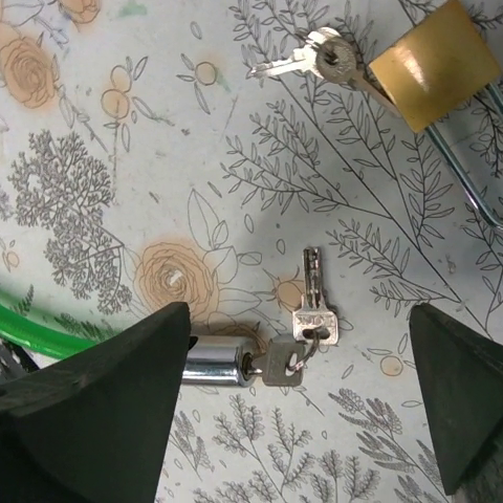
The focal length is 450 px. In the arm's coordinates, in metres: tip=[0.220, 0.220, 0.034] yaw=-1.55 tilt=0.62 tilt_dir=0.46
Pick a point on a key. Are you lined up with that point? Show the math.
Key: pixel (314, 320)
Going straight down, the gripper lands at: (322, 280)
Offset right in the picture ≈ -0.003 m
Offset up in the picture ≈ -0.018 m
Picture right, in the arm's axes = (cos(yaw), sin(yaw)) = (cos(-1.55), sin(-1.55)) = (0.021, -1.000)
Picture up, in the arm's axes = (-sin(yaw), cos(yaw)) = (1.000, 0.021)
Move = offset right * picture right + offset up * picture up = -0.003 * (0.021, -1.000) + (-0.018) * (1.000, 0.021) = (-0.018, 0.003) m
Target = tip + move = (0.220, 0.220) + (-0.018, 0.003) = (0.202, 0.223) m
Distance to move = sqrt((-0.018)^2 + 0.003^2) = 0.018 m
Lined up (within 0.02 m)? 0.018 < 0.02, so yes
